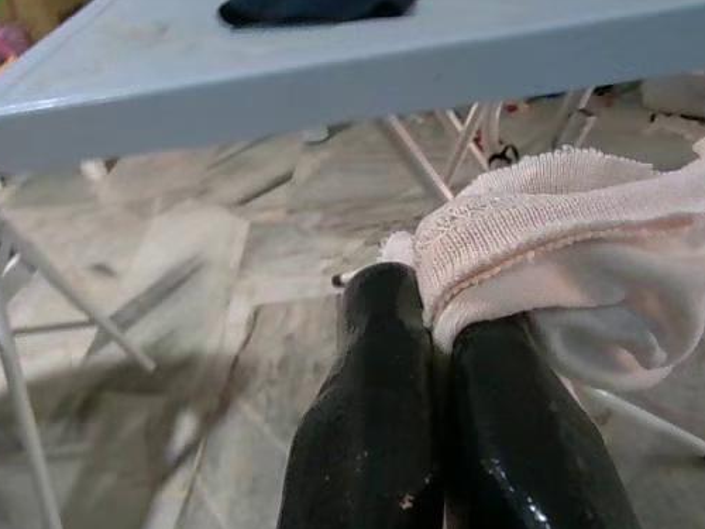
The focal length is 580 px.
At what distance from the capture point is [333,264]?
136.9cm

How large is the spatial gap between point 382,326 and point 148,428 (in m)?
1.137

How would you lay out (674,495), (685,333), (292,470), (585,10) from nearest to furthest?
(292,470) → (685,333) → (585,10) → (674,495)

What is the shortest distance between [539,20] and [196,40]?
0.243 metres

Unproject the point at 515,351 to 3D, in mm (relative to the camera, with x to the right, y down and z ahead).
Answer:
(19, 10, 66)

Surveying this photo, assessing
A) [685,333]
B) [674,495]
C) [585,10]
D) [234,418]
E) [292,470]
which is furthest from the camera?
[234,418]

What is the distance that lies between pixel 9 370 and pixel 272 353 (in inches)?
18.49

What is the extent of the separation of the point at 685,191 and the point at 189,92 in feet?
1.103

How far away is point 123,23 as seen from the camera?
19.79 inches

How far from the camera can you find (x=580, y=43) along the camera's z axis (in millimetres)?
331

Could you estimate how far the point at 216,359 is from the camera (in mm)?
1201

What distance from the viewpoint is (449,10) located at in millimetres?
369

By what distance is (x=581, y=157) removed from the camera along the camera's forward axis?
8.8 centimetres

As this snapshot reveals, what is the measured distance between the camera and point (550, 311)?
0.078m

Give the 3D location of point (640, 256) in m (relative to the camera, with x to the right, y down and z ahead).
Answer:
(0.041, -0.001, 0.078)

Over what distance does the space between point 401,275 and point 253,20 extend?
0.393m

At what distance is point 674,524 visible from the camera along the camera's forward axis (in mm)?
780

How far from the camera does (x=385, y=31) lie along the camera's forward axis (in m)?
0.359

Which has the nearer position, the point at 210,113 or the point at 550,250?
the point at 550,250

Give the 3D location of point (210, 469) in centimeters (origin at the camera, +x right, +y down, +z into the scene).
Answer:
(-24.3, 35.4, 100.2)

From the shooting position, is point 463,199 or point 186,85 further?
point 186,85
